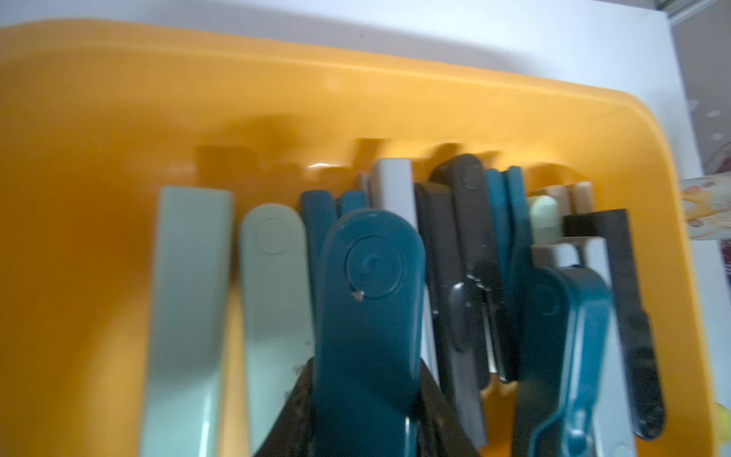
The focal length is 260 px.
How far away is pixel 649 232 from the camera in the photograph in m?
0.184

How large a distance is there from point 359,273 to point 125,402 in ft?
0.450

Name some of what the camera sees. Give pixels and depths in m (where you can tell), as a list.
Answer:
- storage box (98, 138)
- mint pliers (272, 296): 0.122 m

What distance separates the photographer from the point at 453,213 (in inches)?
6.20

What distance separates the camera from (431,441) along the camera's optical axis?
6.5cm

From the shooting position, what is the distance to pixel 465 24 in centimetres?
22.1

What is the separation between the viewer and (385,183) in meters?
0.138

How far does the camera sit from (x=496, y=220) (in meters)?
0.175

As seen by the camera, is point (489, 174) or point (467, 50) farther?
point (467, 50)

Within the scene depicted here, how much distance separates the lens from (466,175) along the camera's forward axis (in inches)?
6.50

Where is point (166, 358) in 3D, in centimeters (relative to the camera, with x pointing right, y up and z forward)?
(-7.9, -5.1, 10.2)

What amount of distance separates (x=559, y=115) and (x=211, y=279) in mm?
215

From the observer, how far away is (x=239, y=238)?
12.1 cm

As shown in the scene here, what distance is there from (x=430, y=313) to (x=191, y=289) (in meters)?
0.116

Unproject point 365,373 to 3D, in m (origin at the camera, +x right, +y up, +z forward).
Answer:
(0.000, -0.040, 0.072)

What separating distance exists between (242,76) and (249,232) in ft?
0.202

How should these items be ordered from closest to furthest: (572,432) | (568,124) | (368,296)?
(368,296) → (572,432) → (568,124)

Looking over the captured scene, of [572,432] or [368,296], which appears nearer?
[368,296]
